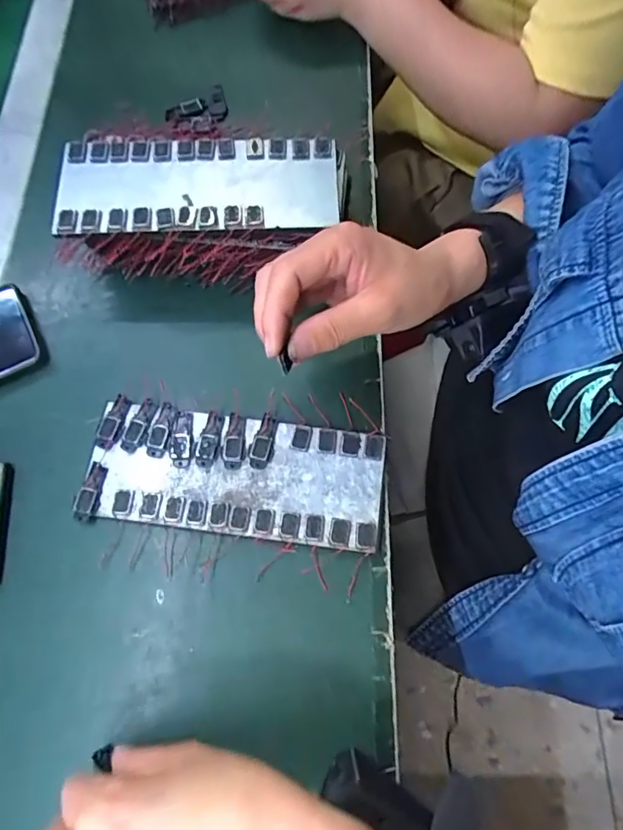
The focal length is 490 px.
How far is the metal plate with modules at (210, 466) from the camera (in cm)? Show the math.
Endpoints: (90, 456), (381, 491)
True span ≈ 20.2 cm
Apparent span = √((381 − 90)² + (491 − 456)²) = 293 px
Depth = focal length × true span ÷ apparent span = 490 × 20.2 ÷ 293 = 33.8 cm
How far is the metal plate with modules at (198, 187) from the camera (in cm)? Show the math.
Endpoints: (57, 187), (347, 179)
True span ≈ 21.1 cm
Apparent span = √((347 − 57)² + (187 − 179)²) = 290 px
Depth = focal length × true span ÷ apparent span = 490 × 21.1 ÷ 290 = 35.7 cm
